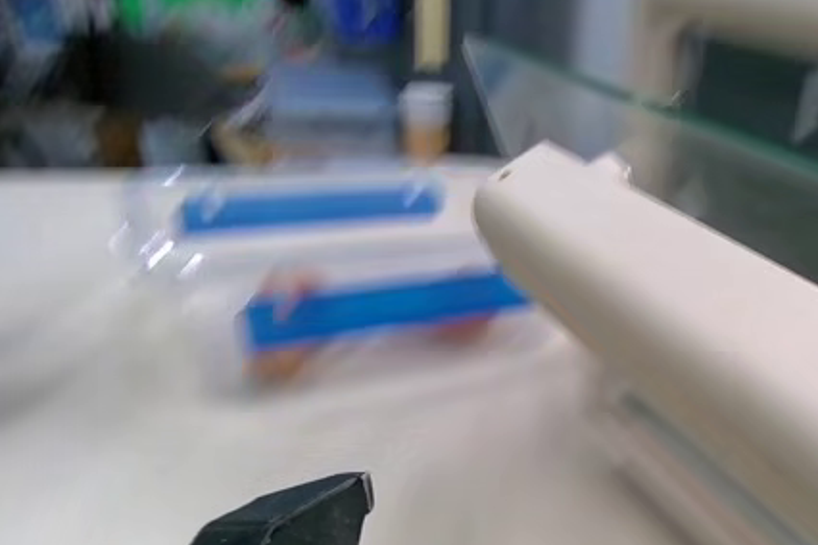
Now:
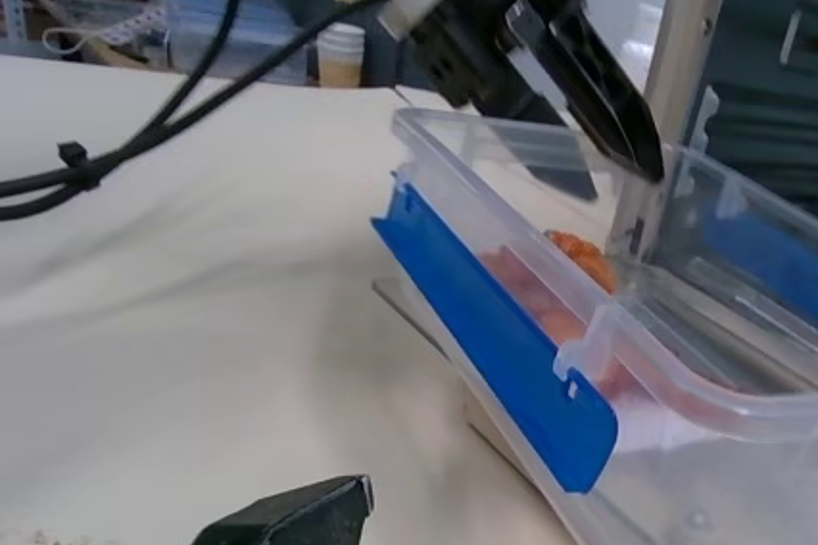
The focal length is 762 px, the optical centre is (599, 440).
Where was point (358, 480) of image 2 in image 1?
on the gripper
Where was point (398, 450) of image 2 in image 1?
out of view
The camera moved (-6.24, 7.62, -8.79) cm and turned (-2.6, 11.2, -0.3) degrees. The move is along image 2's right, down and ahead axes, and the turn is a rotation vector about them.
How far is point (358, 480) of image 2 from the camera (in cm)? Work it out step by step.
Match in image 1: it moves with the camera, so can't triangulate
Estimated depth ~ 9.6 cm
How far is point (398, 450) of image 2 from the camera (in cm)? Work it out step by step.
Match in image 1: out of view, so can't triangulate
Estimated depth ~ 27.6 cm
